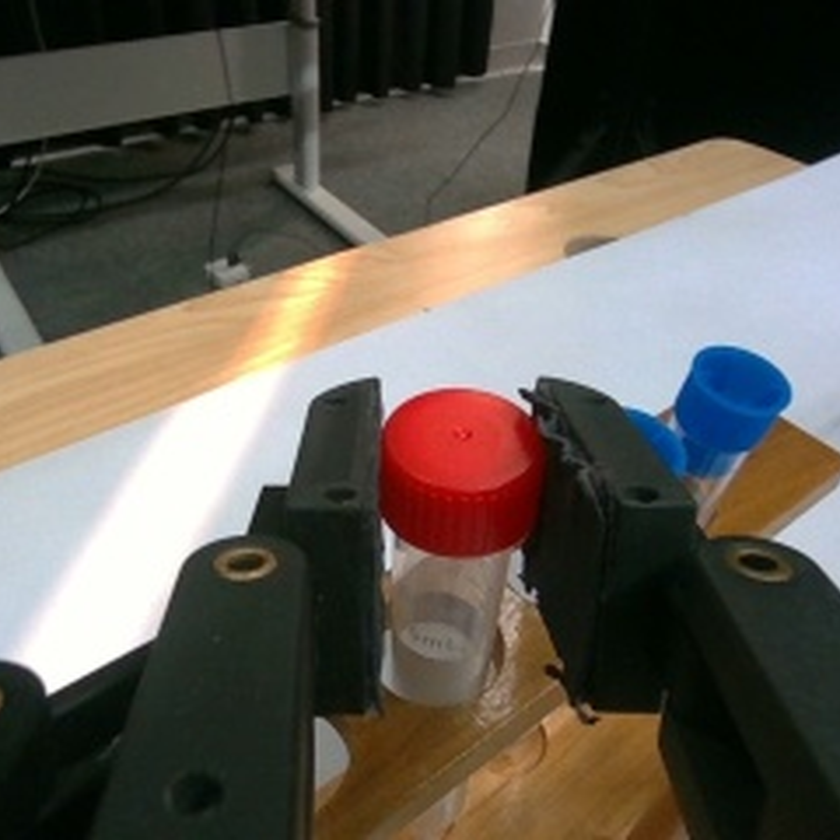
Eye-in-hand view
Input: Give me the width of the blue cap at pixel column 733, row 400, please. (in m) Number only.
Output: 0.015
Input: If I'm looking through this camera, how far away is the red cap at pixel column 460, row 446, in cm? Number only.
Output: 8.8
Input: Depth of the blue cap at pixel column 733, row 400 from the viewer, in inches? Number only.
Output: 4.8
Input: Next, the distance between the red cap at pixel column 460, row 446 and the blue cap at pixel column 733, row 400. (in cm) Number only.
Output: 5.9
